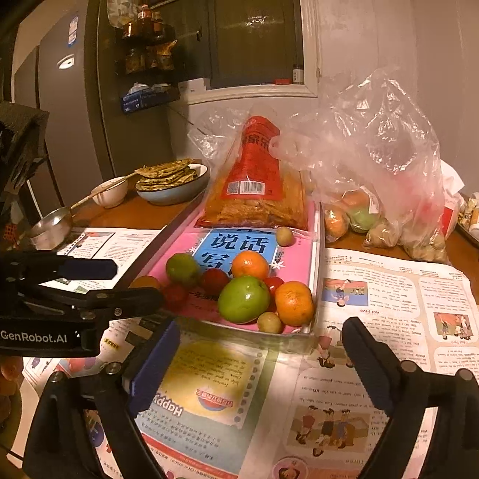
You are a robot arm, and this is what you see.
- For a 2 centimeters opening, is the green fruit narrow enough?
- No
